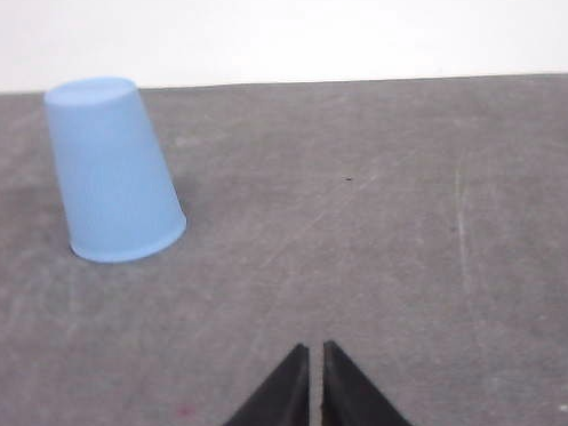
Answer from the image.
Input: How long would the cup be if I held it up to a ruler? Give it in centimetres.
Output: 12.4 cm
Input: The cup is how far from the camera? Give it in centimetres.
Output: 34.9 cm
